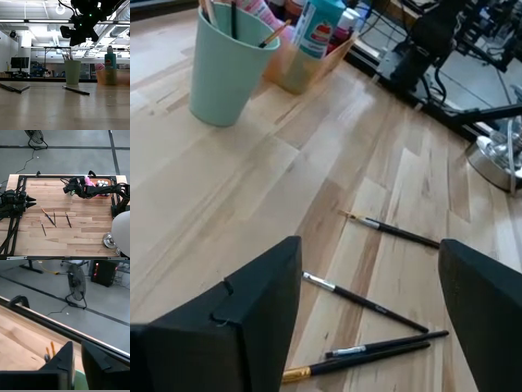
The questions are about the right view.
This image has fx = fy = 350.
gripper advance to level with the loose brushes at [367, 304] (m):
0.176
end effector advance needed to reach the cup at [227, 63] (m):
0.263
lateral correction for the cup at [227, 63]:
left
